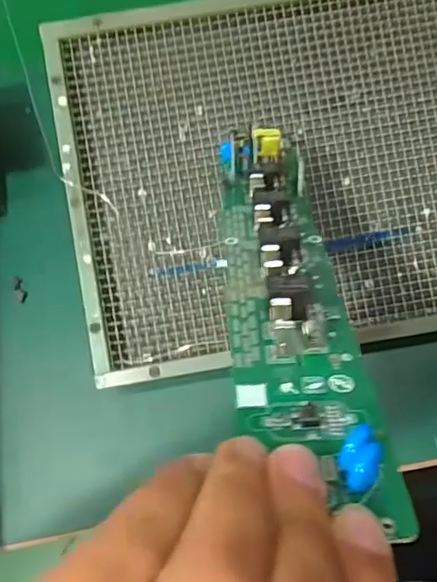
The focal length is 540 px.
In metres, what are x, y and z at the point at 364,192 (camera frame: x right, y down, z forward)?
(0.101, -0.068, 0.365)

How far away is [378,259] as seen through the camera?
36.5cm

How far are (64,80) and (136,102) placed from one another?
52mm

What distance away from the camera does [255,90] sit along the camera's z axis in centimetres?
36.8

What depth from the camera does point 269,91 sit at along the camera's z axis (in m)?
0.367

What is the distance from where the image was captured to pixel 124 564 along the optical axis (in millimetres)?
115

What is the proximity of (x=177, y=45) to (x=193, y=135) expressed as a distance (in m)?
0.064

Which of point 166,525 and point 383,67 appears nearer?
point 166,525

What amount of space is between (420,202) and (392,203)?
0.062ft

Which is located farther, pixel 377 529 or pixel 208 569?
pixel 377 529

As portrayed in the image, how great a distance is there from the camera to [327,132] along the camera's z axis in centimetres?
36.6

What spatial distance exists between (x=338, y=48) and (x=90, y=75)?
174mm

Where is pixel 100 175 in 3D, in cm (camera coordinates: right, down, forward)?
(-8.1, -8.0, 37.5)

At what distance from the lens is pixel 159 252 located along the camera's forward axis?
0.375m

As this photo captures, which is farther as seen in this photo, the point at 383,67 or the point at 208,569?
the point at 383,67

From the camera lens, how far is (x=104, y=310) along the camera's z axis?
0.374 m

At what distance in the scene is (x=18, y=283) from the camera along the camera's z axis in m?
0.425

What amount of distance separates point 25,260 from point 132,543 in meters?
0.347

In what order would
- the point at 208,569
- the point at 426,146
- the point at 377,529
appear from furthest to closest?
the point at 426,146 > the point at 377,529 > the point at 208,569

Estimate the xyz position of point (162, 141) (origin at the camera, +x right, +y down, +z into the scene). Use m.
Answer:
(-0.038, -0.104, 0.372)

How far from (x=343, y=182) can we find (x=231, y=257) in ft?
0.503

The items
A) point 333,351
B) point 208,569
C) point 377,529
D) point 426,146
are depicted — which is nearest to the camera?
point 208,569

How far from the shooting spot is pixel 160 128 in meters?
0.372
